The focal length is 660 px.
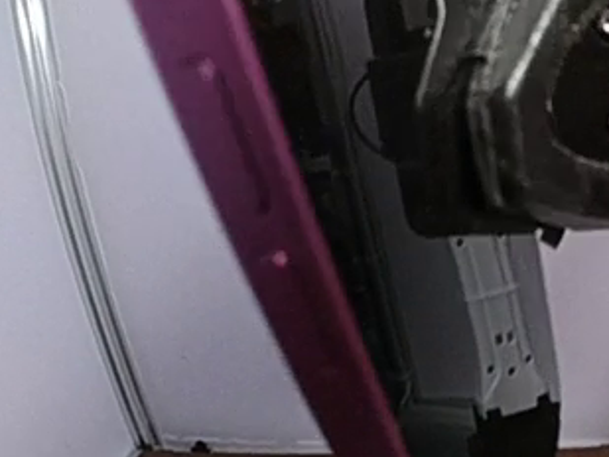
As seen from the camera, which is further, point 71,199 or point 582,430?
point 71,199

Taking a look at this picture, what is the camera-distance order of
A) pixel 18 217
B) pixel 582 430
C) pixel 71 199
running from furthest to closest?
1. pixel 71 199
2. pixel 18 217
3. pixel 582 430

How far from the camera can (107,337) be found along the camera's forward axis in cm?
89.8

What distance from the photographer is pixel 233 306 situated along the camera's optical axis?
0.841 meters

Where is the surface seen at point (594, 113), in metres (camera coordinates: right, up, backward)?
(0.058, 0.025, -0.125)

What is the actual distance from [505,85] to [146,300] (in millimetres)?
843

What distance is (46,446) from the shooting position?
75.9cm

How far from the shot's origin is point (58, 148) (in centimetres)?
84.3

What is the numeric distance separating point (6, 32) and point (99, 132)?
185 millimetres

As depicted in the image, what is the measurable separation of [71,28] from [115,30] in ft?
0.229

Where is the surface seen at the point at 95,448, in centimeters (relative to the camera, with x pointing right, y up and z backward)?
(-29.2, -28.3, -84.0)

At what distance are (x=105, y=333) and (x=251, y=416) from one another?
23.5 cm

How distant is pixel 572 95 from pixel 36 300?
0.782m

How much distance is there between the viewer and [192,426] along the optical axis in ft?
3.044

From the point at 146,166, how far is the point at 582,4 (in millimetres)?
762

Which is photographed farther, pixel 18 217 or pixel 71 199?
pixel 71 199

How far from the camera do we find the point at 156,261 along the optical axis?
86.2 centimetres

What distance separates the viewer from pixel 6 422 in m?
0.708

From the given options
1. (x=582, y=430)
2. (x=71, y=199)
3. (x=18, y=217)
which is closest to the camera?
(x=582, y=430)

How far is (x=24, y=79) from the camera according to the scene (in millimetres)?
817

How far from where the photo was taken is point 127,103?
2.659 ft

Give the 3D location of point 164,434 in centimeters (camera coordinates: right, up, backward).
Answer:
(-21.7, -29.8, -95.0)
